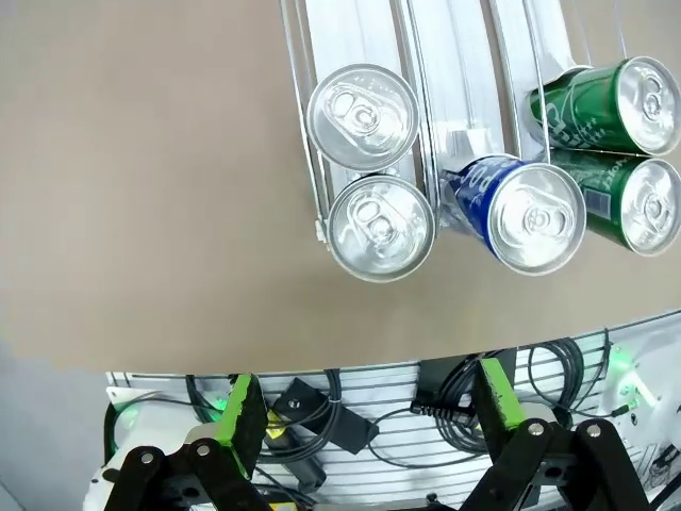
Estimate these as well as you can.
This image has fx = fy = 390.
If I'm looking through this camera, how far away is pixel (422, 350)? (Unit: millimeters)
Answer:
I'd say 340 millimeters.
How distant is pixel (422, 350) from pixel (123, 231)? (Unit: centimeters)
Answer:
I get 30.2 centimeters.
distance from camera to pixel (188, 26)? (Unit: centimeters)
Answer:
Pixel (188, 26) sits about 26.9 centimeters away.
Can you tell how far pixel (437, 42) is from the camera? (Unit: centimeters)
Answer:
Depth: 25.7 centimeters.
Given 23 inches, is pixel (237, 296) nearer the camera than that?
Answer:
yes
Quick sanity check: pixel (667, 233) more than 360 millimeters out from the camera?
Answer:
no
